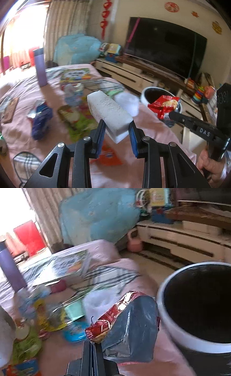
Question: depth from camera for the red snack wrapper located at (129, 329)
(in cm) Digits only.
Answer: 10.4

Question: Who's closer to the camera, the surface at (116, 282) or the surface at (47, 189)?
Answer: surface at (116, 282)

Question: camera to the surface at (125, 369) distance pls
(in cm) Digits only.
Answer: 19.4

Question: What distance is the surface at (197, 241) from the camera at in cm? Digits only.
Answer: 106.2

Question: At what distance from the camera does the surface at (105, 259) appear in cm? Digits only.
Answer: 52.4

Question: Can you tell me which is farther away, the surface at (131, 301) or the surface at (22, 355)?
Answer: surface at (22, 355)

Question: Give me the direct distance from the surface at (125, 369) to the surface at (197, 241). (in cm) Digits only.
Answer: 111.6

